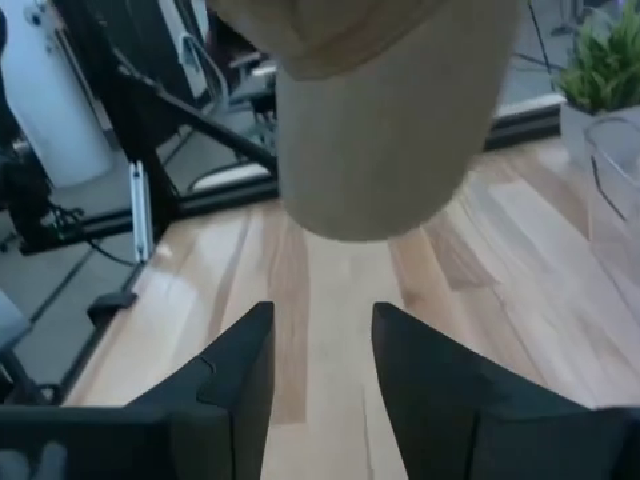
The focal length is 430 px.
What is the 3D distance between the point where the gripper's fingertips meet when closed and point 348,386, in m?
0.238

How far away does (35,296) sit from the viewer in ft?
7.866

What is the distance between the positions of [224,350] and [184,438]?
0.124ft

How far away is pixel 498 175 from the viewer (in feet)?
1.846

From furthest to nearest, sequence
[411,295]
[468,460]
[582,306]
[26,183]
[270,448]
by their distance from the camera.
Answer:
[26,183] → [411,295] → [582,306] → [270,448] → [468,460]

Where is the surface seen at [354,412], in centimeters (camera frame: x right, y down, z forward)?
(2.3, 12.2, 30.8)

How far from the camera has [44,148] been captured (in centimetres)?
383.1

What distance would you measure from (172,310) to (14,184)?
0.401m

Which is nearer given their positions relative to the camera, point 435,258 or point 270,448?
point 270,448

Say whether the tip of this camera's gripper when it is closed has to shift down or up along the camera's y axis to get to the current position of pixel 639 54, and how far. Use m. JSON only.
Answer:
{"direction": "up", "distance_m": 0.201}

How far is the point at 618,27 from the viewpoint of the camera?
18.14 inches

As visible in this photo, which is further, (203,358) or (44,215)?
(44,215)

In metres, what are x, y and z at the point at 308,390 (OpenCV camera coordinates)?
(-0.009, 0.116, 0.334)

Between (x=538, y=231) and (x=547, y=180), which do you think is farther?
(x=547, y=180)

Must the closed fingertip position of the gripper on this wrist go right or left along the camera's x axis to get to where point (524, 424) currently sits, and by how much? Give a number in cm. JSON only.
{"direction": "right", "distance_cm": 2.2}

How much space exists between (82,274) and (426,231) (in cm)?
257.7

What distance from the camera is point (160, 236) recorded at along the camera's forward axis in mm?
646

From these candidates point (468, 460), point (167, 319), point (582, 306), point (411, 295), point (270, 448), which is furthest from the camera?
point (167, 319)

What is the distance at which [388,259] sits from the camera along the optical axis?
1.514ft

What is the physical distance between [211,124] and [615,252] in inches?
19.46

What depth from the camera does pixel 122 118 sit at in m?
0.591

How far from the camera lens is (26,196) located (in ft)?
2.174

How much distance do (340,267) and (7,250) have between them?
3634mm

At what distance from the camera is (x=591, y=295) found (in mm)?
357

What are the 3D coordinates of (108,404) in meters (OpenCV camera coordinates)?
(-0.186, 0.145, 0.363)

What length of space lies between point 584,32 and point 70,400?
0.630 m

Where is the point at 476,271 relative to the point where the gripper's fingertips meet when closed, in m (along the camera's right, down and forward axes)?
(0.143, 0.010, 0.304)
